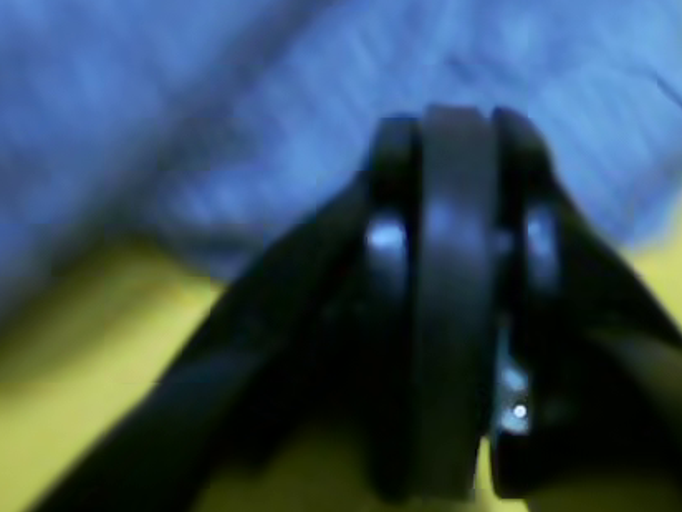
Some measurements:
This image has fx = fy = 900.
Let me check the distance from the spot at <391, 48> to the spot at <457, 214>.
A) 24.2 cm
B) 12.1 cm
B
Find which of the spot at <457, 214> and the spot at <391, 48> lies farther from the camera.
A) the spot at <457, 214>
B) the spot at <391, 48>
B
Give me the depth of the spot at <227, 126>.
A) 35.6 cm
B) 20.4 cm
B
